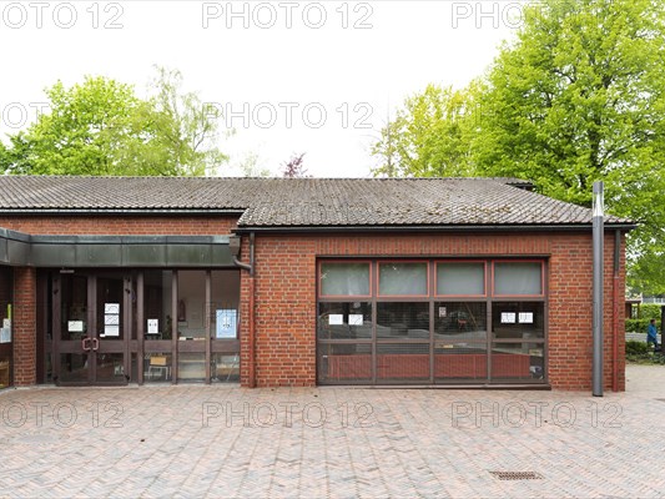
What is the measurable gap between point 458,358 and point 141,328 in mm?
6665

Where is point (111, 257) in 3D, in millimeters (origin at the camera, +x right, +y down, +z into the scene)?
(-4593, 169, 12690)

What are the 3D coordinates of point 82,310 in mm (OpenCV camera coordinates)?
(-5304, 1286, 12962)

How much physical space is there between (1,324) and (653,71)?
19.2 metres

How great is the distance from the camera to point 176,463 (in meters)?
7.06

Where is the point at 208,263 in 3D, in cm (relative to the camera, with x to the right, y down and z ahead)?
(-260, 30, 1288)

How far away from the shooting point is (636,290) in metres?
24.2

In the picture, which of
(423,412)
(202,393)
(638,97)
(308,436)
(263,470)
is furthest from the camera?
(638,97)

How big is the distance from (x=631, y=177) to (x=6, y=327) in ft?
57.3

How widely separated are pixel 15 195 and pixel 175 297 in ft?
17.8

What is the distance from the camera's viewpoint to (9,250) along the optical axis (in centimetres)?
1182

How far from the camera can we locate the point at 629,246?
67.2 feet

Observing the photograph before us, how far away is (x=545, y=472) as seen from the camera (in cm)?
682

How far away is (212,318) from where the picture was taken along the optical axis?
13.1m

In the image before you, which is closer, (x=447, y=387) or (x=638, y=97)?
(x=447, y=387)

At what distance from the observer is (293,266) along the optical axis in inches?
494

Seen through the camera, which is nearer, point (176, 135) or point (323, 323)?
point (323, 323)

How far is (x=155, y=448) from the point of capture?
7.73 metres

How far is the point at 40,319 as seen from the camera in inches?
511

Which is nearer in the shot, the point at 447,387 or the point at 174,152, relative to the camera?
the point at 447,387

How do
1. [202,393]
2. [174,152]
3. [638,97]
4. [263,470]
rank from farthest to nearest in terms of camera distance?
[174,152]
[638,97]
[202,393]
[263,470]

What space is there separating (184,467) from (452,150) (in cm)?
2568

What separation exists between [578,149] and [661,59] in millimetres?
3550
